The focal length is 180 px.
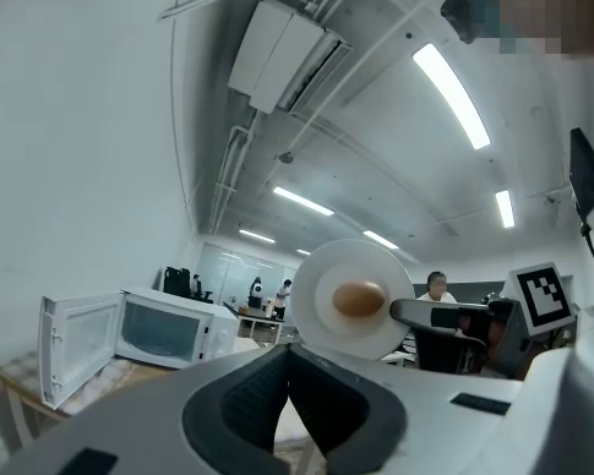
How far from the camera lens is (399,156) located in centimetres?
261.1

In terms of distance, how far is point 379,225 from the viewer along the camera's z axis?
5008 mm

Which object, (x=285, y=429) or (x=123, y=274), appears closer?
(x=285, y=429)

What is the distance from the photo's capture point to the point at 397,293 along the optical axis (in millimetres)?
210

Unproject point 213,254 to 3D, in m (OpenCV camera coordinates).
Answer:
(-2.611, 0.489, 5.446)

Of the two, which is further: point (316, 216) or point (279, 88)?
point (316, 216)

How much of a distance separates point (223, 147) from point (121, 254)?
2.61 metres

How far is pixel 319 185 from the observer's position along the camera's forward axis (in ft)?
13.24

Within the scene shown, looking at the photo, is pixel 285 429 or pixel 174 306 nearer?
pixel 285 429

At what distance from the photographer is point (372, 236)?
3.99 m

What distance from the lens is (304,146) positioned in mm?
3059

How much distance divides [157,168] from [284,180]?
3.15 metres

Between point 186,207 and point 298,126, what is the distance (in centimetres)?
216.6

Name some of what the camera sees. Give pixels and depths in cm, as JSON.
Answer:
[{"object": "plate", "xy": [315, 298], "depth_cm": 23.0}, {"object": "microwave", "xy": [168, 328], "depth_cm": 53.5}]

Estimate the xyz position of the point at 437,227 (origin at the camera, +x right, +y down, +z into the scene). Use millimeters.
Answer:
(3523, -331, 4087)

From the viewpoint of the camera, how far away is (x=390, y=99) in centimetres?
185.8

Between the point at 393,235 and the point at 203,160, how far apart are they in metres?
5.18

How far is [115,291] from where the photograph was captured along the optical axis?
40.8 centimetres
